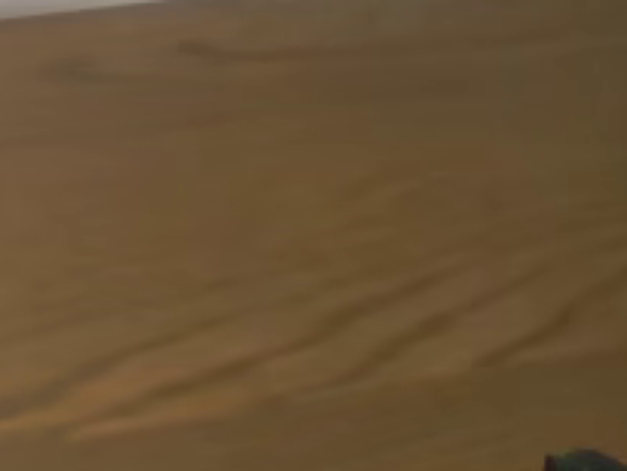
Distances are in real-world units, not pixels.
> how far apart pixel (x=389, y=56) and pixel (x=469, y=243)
Close to 17.2cm.
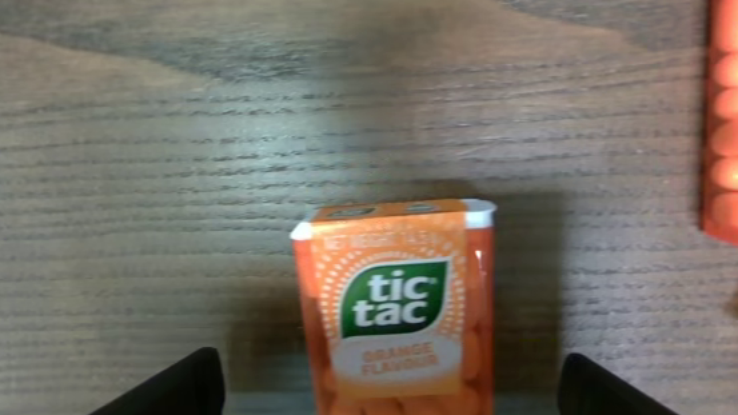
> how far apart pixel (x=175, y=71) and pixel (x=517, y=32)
Close to 7.2cm.
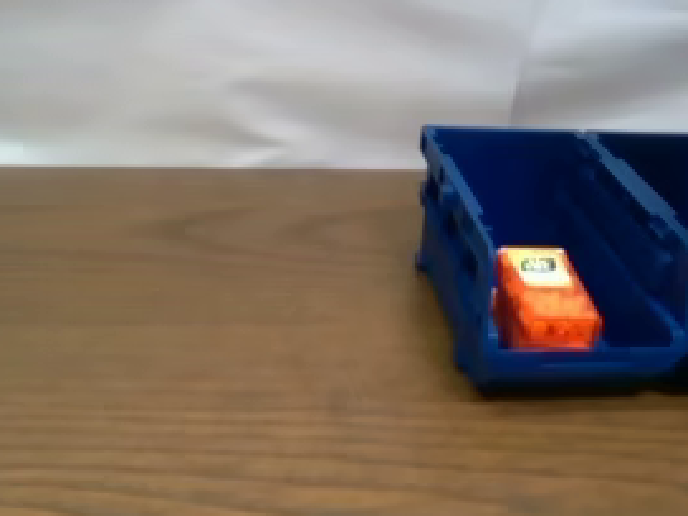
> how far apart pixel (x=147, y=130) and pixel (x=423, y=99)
Close to 20.4cm.
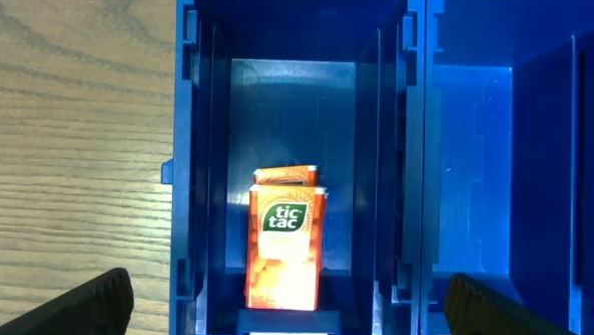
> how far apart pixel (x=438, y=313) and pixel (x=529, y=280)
Close to 6.1cm.
